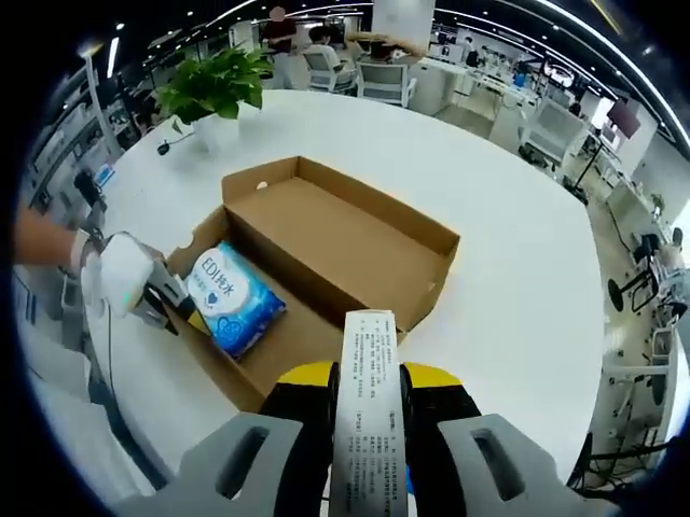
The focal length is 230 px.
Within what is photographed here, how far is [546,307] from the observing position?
0.30m

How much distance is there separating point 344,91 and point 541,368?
9.325 ft

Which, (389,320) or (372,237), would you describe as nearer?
(389,320)

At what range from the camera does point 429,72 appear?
1.93 meters

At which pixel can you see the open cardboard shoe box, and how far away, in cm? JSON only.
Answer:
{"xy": [275, 351], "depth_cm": 26.0}

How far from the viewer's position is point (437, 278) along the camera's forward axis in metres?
0.25

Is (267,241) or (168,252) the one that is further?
(168,252)

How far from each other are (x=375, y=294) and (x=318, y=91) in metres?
2.73

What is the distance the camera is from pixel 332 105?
0.69 meters

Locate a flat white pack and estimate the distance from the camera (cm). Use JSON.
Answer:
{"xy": [364, 431], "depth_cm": 6.8}

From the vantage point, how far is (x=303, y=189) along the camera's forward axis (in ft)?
1.15

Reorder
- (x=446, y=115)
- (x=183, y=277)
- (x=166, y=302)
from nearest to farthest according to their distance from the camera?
1. (x=166, y=302)
2. (x=183, y=277)
3. (x=446, y=115)

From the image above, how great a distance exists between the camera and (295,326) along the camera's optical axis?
27.9 centimetres

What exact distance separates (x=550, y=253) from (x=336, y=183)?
0.46 m

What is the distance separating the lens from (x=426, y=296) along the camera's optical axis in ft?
0.75

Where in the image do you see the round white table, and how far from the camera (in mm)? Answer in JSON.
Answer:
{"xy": [507, 259], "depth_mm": 349}

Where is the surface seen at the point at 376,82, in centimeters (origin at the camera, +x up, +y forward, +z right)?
(168.1, 163.1, 15.3)

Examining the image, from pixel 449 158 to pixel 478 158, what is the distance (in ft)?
0.35

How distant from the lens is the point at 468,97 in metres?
3.10

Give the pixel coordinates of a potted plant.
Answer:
(214, 88)

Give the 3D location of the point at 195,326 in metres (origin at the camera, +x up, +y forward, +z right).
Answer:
(-0.085, 0.234, -0.218)
